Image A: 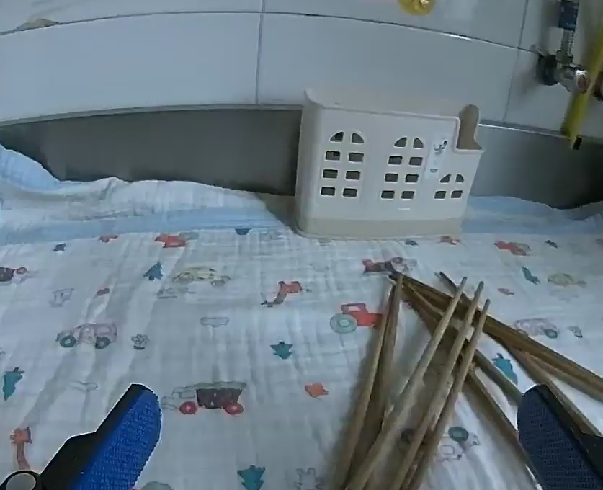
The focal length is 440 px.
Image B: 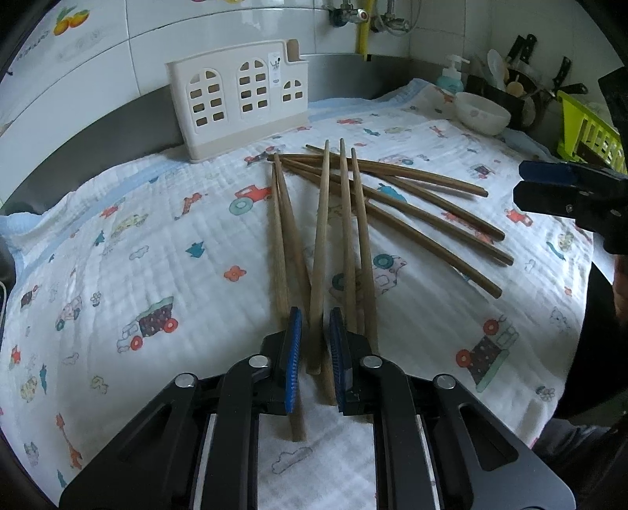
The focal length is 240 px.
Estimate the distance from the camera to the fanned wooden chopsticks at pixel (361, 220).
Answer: Around 6.8 inches.
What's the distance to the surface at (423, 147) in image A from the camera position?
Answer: Its depth is about 16.4 inches.
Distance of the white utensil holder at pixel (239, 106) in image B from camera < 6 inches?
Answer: no
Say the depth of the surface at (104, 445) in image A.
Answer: 3.1 inches or so.
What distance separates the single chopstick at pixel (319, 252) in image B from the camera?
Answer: Maybe 6.2 inches.
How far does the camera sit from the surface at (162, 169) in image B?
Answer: 10.7 inches or so.
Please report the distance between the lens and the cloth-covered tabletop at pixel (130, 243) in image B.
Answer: Approximately 7.1 inches.
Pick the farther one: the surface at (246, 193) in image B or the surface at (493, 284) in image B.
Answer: The surface at (246, 193) in image B is further.
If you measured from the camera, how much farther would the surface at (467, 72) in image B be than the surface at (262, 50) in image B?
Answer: 6.1 inches behind.
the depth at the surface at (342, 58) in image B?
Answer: That's 14.5 inches.
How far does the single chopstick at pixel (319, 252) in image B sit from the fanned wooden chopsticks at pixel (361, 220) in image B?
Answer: approx 1.6 inches
